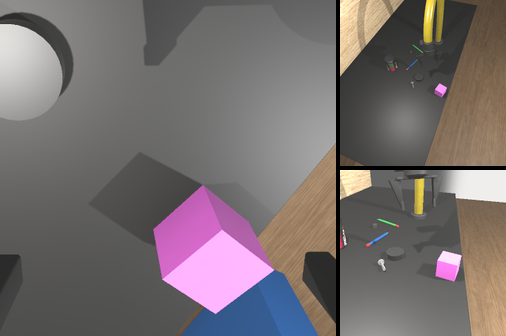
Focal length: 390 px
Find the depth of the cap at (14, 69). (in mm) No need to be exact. It's roughly 227 mm from the lens.
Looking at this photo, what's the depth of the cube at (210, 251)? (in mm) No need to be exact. 269 mm.
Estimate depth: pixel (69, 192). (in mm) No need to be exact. That's 295 mm.
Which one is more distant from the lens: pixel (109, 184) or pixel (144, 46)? That's pixel (109, 184).
